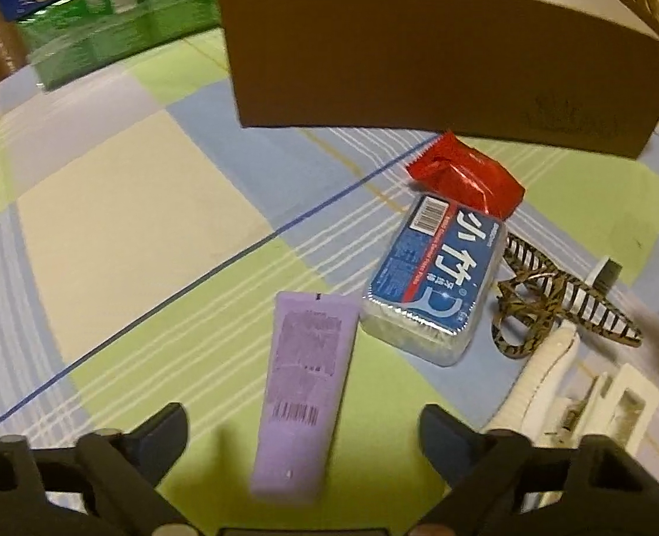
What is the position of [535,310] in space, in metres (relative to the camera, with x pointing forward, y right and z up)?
(0.213, 0.109, -0.020)

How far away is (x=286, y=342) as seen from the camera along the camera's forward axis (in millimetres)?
204

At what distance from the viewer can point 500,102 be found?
11.23 inches

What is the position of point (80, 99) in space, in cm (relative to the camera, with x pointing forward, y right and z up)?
(35.9, -23.8, 17.1)

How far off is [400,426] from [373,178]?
6.40 inches

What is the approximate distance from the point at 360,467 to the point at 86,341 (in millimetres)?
164

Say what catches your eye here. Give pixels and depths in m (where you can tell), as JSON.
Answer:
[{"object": "blue-labelled clear box", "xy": [437, 277]}, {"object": "white holder", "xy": [613, 406], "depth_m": 0.170}, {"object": "white toothbrush", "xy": [546, 368], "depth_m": 0.194}, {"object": "red packet", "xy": [466, 176], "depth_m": 0.257}, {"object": "purple tube", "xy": [305, 386], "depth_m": 0.184}, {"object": "leopard-print hair clip", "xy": [561, 297], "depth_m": 0.209}]

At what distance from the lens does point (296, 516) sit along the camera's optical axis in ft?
0.563

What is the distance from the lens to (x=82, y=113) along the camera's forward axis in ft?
1.131

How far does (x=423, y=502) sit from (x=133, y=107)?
1.206 feet

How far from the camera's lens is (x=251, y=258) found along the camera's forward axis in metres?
0.250

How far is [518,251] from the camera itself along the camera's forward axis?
0.809 ft

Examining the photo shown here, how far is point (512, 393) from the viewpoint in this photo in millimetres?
193

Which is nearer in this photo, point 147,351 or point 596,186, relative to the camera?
point 147,351

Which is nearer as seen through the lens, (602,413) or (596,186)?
(602,413)

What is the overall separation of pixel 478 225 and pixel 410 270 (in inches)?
2.00

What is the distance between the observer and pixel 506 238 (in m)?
0.228
